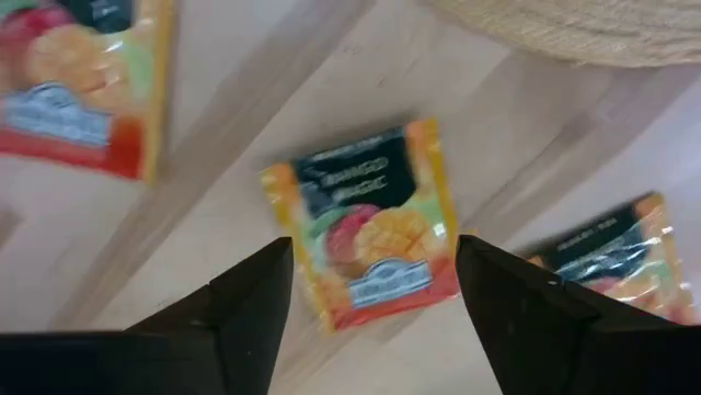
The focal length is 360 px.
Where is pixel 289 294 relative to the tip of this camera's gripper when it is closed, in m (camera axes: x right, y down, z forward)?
(-0.027, 0.010, -0.007)

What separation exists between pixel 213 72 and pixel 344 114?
1.84 inches

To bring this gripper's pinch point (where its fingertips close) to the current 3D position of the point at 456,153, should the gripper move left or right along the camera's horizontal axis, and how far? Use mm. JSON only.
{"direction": "right", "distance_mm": 30}

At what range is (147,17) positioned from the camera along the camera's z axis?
11.3 cm

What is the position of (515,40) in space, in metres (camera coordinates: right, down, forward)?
(0.057, -0.052, 0.120)

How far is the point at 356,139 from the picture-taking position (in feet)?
0.426

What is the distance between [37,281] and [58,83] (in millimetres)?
81

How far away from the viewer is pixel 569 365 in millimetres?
62

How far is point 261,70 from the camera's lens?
0.396ft

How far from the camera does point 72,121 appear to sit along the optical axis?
0.391 feet

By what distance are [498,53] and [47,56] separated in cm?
14.9

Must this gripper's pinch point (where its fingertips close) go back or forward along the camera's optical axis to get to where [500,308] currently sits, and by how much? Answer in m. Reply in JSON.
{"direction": "back", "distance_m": 0.026}

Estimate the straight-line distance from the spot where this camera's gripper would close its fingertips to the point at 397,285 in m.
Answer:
0.041

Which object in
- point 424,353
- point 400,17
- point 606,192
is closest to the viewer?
point 400,17

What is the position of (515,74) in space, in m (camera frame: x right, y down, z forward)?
(0.059, -0.042, 0.125)

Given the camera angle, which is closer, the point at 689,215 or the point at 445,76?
the point at 445,76

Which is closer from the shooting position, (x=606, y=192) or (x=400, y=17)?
(x=400, y=17)

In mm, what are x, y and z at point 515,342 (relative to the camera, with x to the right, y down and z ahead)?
(37, 33, 78)

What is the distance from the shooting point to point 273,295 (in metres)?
0.086

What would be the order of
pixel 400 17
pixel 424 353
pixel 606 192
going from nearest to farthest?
pixel 400 17
pixel 606 192
pixel 424 353

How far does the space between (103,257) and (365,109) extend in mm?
117

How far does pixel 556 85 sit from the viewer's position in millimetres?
127

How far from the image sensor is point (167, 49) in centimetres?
11.6

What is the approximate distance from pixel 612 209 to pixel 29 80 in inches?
8.56

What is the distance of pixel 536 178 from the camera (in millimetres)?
138

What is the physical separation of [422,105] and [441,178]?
0.091 ft

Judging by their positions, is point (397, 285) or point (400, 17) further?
point (397, 285)
